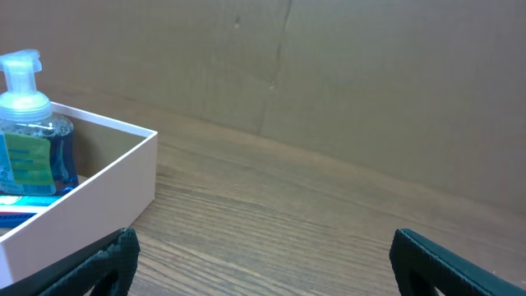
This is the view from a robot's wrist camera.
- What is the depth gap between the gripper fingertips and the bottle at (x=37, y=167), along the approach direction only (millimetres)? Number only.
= 182
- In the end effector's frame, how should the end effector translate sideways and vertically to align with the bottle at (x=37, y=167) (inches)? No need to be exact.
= 10 left and 3 down
